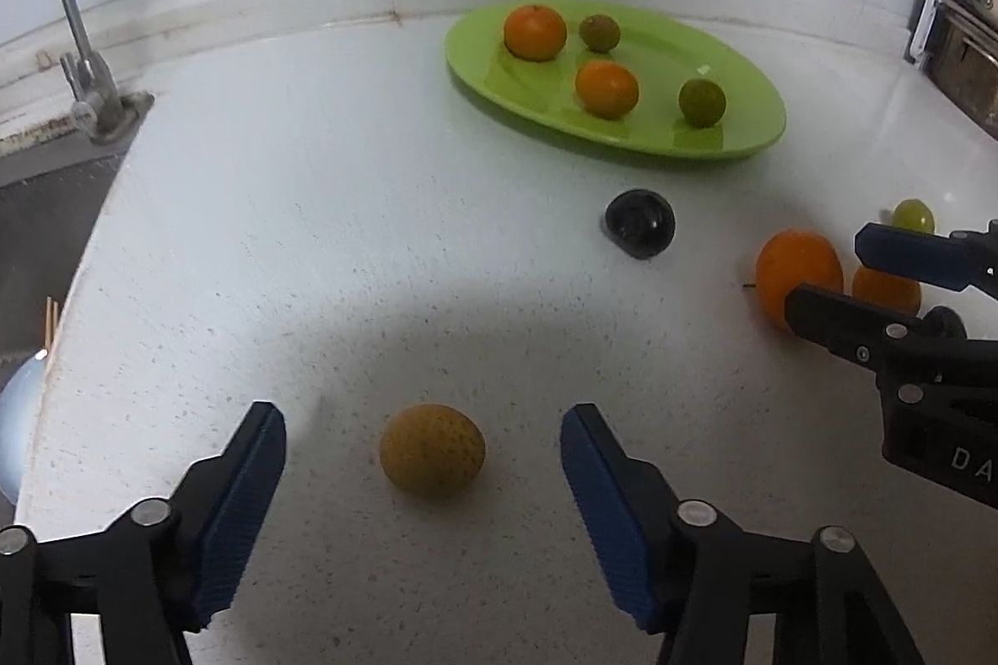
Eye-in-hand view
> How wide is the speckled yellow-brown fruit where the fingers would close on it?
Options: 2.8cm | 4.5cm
2.8cm
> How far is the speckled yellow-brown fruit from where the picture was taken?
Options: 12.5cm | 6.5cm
12.5cm
